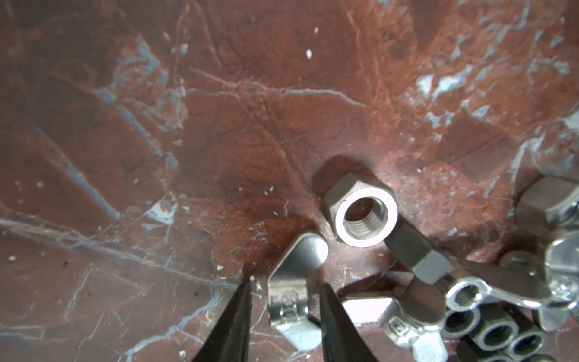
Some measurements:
width of the larger silver hex nut at pixel (362, 233)?
About 0.9 inches.

Tell me the distance from the viewpoint to the larger silver hex nut at pixel (362, 233).
Maybe 3.1 inches.

